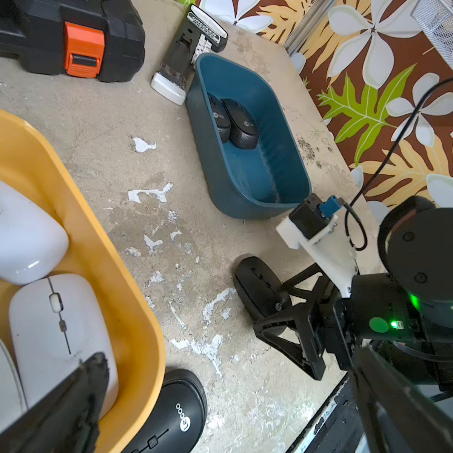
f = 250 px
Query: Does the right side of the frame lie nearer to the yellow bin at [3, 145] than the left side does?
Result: No.
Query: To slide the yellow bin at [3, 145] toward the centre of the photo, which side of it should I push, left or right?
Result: Left.
